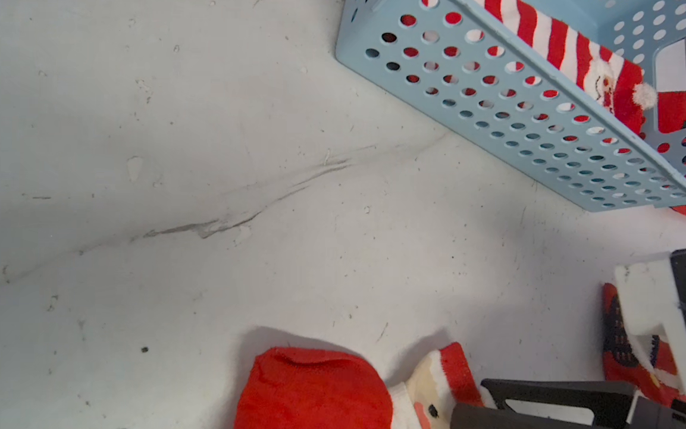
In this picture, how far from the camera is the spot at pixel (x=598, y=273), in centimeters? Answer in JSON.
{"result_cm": 34.7}
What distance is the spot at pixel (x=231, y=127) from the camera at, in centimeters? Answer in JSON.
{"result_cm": 20.5}
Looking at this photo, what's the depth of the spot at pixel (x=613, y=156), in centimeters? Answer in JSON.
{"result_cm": 26.4}
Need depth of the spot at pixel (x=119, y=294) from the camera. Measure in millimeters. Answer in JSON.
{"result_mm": 165}
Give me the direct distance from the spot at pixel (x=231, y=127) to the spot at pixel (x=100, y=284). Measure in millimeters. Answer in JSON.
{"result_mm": 91}
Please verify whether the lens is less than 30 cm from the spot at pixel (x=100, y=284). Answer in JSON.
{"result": true}
